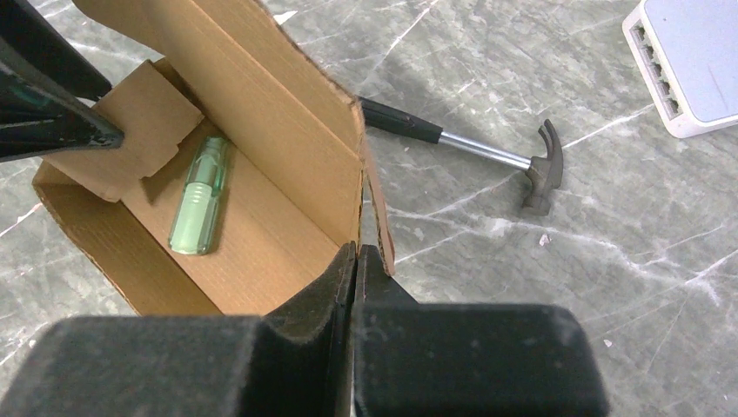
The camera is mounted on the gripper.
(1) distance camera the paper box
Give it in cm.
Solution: Approx. 24.4 centimeters
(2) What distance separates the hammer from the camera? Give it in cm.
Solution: Approx. 26.9 centimeters
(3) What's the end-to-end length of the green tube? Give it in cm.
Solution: Approx. 8.5 centimeters
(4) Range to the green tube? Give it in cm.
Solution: Approx. 25.5 centimeters
